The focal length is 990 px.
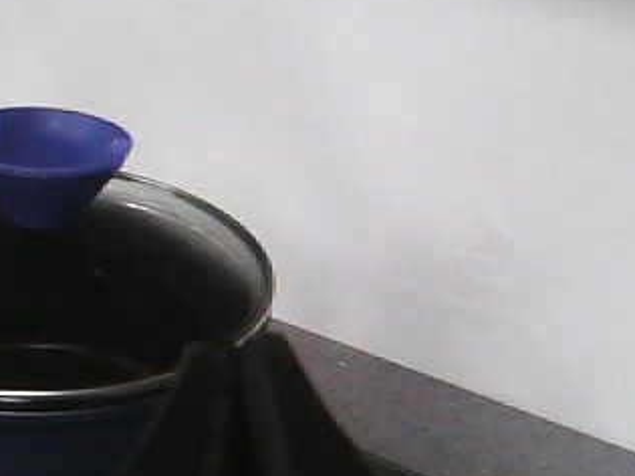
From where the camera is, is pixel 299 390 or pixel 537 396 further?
pixel 537 396

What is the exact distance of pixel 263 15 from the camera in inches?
22.07

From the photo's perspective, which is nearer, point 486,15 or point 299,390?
point 299,390

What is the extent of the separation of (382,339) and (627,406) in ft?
0.454

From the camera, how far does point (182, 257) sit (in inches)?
15.04

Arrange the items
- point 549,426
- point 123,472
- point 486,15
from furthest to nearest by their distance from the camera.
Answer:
point 549,426 > point 486,15 > point 123,472

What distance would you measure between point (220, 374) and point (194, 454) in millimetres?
18

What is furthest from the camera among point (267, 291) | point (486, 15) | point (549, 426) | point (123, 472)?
point (549, 426)

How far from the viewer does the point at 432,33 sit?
530mm

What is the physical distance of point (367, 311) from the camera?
23.93 inches

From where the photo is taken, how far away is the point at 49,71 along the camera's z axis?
63.2cm

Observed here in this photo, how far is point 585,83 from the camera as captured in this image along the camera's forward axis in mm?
513

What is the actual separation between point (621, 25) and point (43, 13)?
1.140 ft

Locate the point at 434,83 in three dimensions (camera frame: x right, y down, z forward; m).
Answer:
(0.063, -0.084, 0.540)

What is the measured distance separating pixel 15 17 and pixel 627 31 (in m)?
0.374

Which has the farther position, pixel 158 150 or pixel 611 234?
pixel 158 150

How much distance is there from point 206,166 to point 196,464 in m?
0.535

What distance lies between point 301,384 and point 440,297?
493mm

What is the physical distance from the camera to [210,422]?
0.293 feet

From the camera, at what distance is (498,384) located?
594mm

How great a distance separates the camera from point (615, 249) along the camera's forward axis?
21.21 inches

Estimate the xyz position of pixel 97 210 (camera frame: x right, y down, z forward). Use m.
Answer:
(-0.088, -0.011, 0.393)

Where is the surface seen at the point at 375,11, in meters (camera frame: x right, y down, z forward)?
(0.032, -0.123, 0.537)
